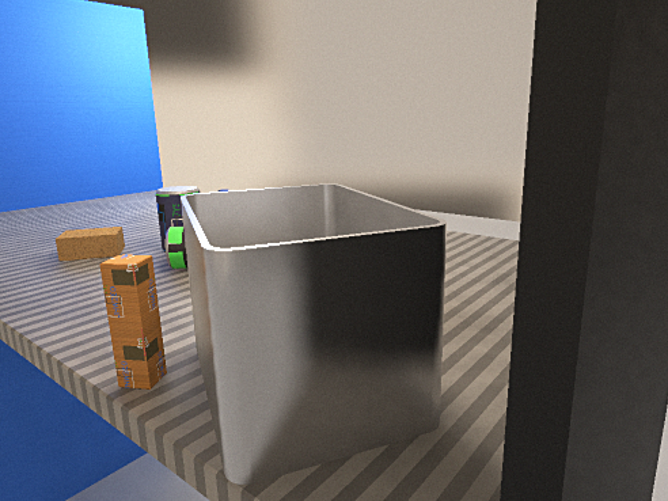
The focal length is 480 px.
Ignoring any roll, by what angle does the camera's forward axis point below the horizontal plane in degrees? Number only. 16
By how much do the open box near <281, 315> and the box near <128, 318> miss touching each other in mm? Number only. 30
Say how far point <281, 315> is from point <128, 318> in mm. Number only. 185
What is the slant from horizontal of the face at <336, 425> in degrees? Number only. 90
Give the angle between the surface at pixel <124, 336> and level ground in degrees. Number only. 90
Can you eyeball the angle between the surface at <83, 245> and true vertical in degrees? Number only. 0
